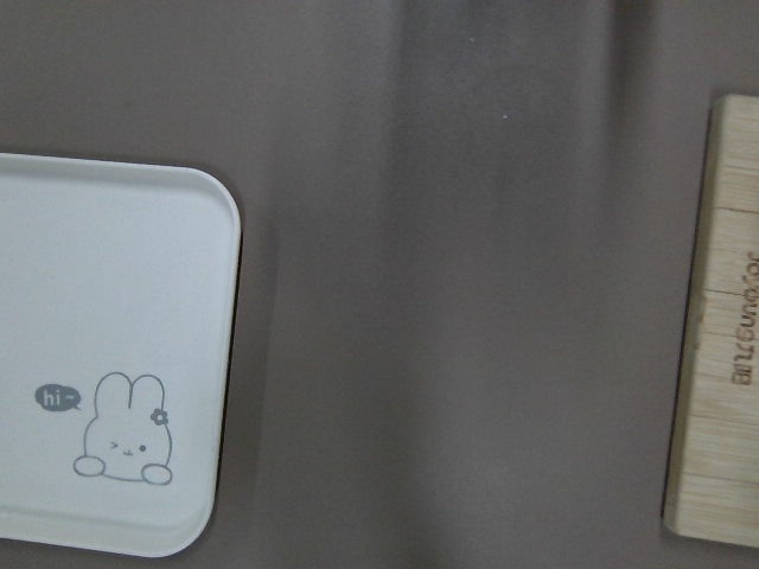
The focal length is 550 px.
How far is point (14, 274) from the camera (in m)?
0.328
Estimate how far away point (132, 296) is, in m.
0.323
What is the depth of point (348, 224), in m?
0.317
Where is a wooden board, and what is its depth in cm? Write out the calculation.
Pixel: (713, 483)
Opposite edges: (711, 116), (711, 538)
Size in pixels = 538 - 116 = 422 px
True size ≈ 22.7 cm
Distance from the camera = focal length * true size / size in pixels = 550 * 22.7 / 422 = 29.6 cm
